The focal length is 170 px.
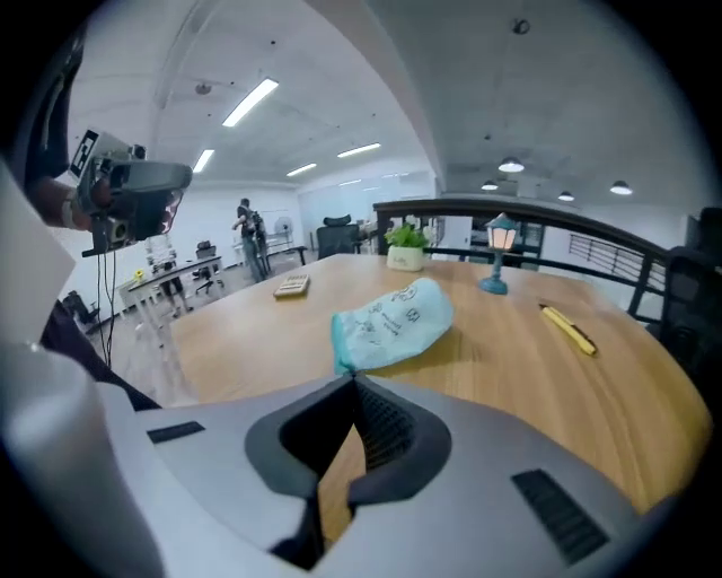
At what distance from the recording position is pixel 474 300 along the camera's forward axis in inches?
13.19

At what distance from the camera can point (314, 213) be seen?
5.299 m

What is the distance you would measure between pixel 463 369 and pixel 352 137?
17.036 feet

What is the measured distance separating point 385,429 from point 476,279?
519mm

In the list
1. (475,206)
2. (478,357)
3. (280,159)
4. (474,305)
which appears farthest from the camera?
(280,159)

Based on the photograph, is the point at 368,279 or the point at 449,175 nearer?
the point at 368,279

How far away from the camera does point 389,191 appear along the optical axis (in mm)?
4394

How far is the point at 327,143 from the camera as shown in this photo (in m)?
3.698

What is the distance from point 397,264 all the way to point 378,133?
15.413 feet

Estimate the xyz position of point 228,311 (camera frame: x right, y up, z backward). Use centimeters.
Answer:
(-32.3, -5.0, -35.9)

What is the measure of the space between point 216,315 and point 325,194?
18.626 ft

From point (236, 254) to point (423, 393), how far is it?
5.501 meters

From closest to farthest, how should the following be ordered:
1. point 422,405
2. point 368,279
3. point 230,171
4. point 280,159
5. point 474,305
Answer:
point 422,405, point 474,305, point 368,279, point 230,171, point 280,159

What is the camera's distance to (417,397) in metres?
0.076

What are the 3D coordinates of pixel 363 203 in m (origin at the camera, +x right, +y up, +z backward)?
(0.135, 2.578, -4.710)

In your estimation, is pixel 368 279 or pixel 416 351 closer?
pixel 416 351

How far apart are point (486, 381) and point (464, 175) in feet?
21.715

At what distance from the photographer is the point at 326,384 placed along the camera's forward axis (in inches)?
3.62

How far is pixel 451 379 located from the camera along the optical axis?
6.60 inches

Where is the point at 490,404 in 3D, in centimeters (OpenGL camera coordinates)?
(13.3, -11.6, -12.9)

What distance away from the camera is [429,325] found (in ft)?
0.706

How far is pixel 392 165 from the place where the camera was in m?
4.105

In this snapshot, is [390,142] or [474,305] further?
[390,142]
